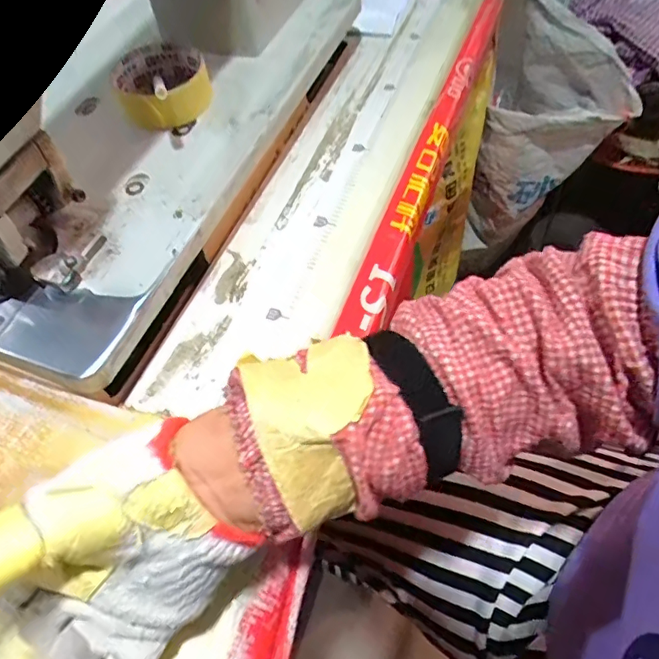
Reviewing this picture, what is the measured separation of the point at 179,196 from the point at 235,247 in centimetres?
6.2

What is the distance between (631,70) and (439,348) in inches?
35.17

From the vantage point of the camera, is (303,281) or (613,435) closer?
(613,435)

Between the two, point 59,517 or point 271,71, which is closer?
point 59,517

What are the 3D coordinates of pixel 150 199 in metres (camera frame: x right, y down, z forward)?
(-0.137, -0.100, 0.401)

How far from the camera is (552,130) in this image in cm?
83.4

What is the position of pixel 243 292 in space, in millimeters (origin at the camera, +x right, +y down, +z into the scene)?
(-68, -29, 412)

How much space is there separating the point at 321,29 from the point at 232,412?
1.417 ft

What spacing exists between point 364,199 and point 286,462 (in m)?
0.291

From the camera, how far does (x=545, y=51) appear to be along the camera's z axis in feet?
2.959

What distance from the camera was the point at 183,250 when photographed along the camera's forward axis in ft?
1.222

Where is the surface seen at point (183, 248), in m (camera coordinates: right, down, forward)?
(-0.103, -0.057, 0.372)

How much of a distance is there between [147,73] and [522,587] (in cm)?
52.7

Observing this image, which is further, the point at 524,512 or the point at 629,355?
the point at 524,512

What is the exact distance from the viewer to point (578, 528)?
0.376 meters

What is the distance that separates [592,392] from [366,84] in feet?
1.459

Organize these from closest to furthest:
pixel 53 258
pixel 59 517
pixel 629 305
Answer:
pixel 59 517 < pixel 629 305 < pixel 53 258

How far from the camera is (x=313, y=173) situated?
487 millimetres

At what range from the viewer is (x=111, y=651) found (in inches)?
9.07

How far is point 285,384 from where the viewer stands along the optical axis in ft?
0.783

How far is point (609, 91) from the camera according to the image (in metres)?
0.919

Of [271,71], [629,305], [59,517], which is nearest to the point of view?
[59,517]

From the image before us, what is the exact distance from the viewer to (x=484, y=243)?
113.0 cm
